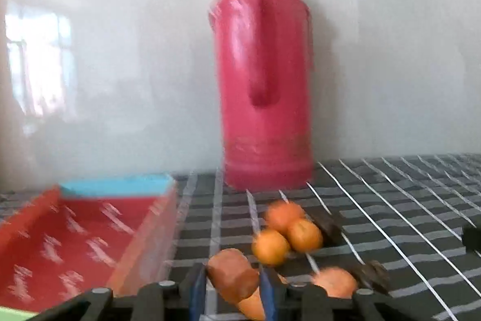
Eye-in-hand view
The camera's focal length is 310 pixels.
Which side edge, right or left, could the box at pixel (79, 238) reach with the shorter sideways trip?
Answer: left
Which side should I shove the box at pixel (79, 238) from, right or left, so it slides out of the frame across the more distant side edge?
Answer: left
